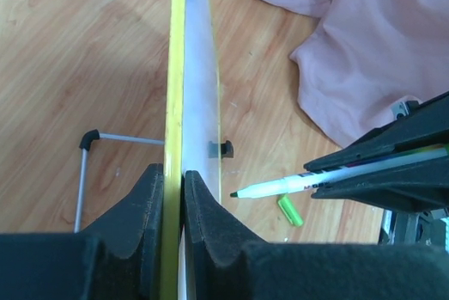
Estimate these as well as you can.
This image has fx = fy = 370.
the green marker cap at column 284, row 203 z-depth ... 44.9cm
